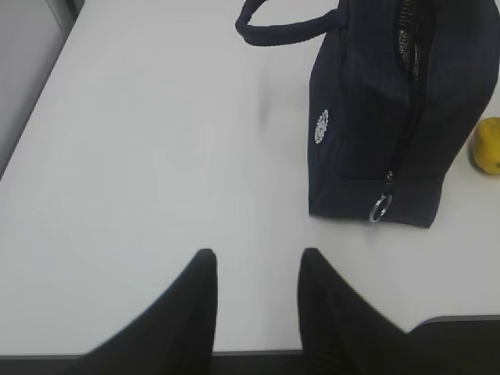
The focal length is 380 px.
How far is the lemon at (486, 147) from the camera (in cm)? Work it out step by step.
Physical size: about 6.2 cm
Endpoints: (486, 119), (486, 172)
Size in pixels = 172 - 119 = 53 px
Distance = focal length * physical size / size in pixels = 380 * 6.2 / 53 = 44.5 cm
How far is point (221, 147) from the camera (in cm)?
48.4
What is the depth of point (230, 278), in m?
0.377
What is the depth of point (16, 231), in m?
0.431
